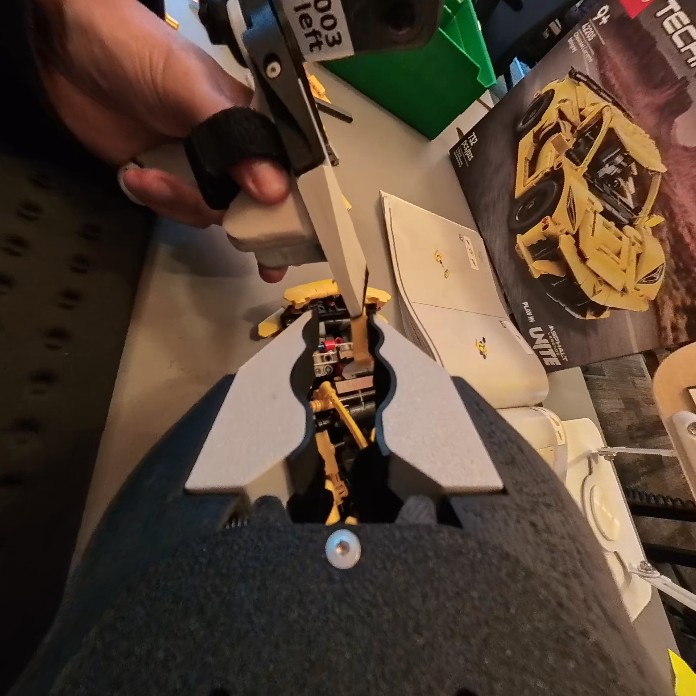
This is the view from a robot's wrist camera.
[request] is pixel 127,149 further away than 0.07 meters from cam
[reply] yes
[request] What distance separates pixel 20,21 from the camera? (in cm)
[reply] 11.5 centimeters
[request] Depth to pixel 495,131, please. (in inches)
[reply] 16.5 inches
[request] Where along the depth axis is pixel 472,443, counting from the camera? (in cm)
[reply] 7.2 centimeters
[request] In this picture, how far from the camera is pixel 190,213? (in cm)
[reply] 16.7 centimeters
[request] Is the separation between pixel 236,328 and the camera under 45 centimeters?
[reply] yes
